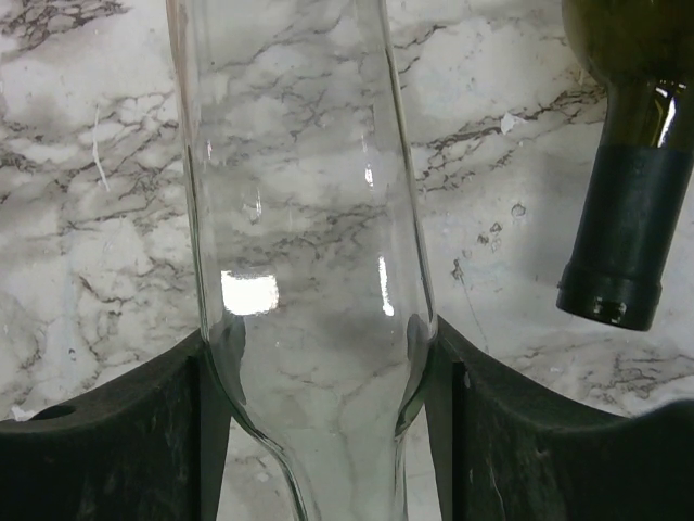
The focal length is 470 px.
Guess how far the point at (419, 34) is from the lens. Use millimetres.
204
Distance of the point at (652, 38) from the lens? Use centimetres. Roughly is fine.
14
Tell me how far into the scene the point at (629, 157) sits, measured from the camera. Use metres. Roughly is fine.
0.14
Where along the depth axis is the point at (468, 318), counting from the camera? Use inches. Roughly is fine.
8
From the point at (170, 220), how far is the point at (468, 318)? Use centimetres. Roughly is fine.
15
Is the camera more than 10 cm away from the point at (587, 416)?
No
